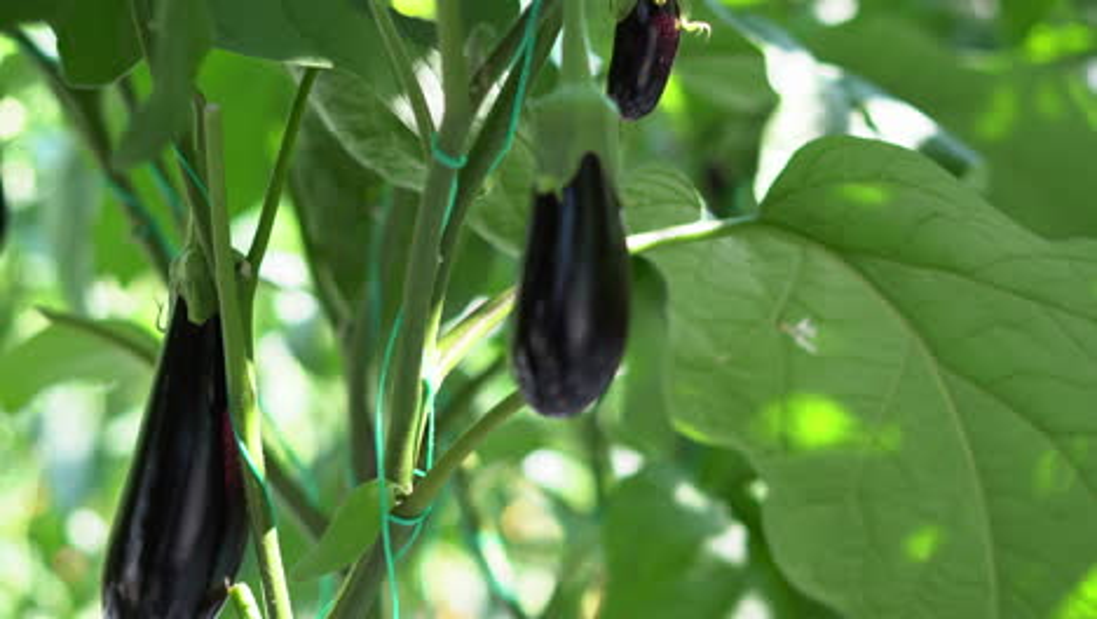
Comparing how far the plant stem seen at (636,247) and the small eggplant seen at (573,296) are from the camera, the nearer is the small eggplant.
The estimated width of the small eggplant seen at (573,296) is five centimetres.
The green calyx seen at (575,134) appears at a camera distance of ninety-three centimetres.
